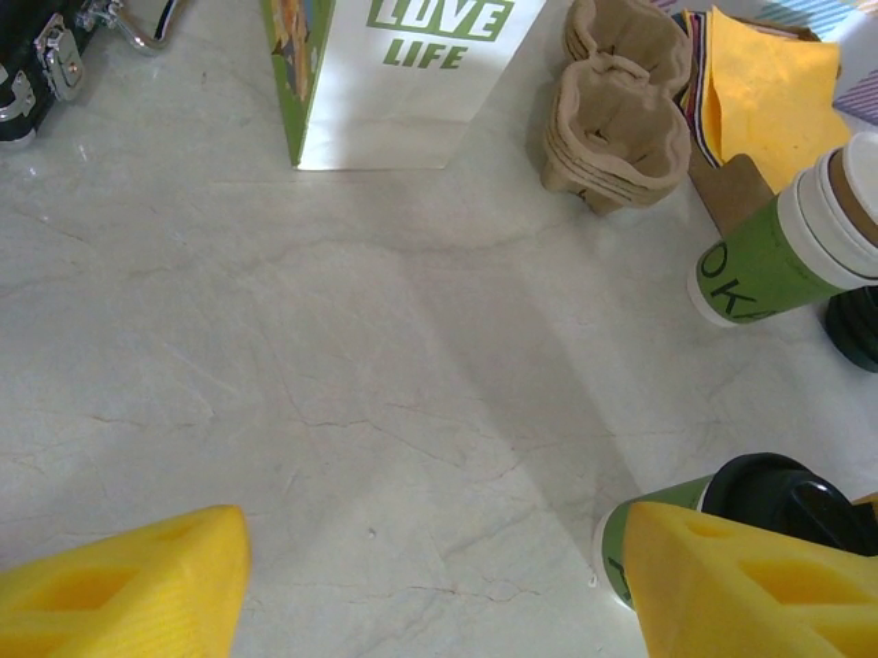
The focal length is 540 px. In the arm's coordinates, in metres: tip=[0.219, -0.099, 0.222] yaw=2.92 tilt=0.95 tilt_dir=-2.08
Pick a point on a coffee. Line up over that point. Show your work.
Coffee: pixel (768, 495)
Spot straight below the gripper: (284, 566)
Gap right in the image ~ 0.184 m
Gap up in the image ~ 0.024 m
Image right, in the arm's axes = (cos(yaw), sin(yaw)) = (cos(2.92), sin(2.92)) = (-0.976, 0.220)
Image up, in the arm's axes = (-sin(yaw), cos(yaw)) = (-0.220, -0.976)
Move = gap right * image right + gap up * image up = 0.184 * (-0.976, 0.220) + 0.024 * (-0.220, -0.976) = (-0.185, 0.017) m
Target = tip + move = (0.219, -0.099) + (-0.185, 0.017) = (0.034, -0.082) m
Distance to move = sqrt((-0.185)**2 + 0.017**2) = 0.186 m
Lined up already (within 0.02 m)? 0.186 >= 0.02, so no
